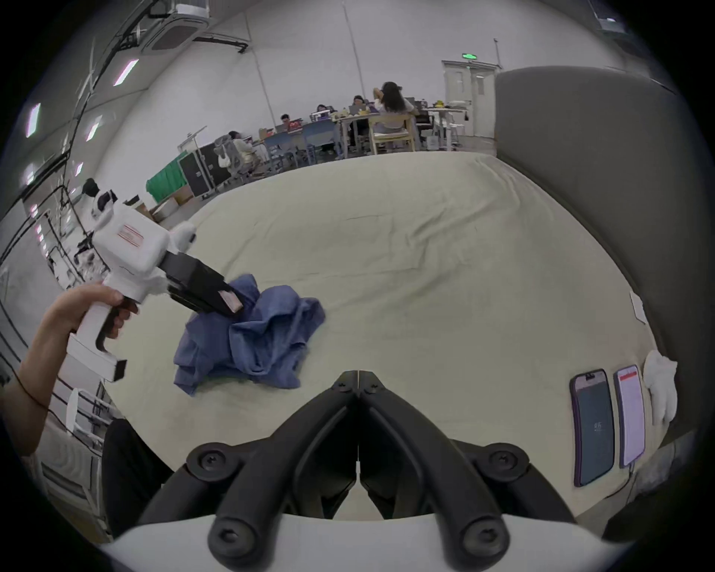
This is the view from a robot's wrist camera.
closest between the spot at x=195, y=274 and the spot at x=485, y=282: spot at x=195, y=274
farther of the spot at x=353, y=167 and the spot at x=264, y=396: spot at x=353, y=167
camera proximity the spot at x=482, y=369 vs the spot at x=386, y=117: spot at x=482, y=369
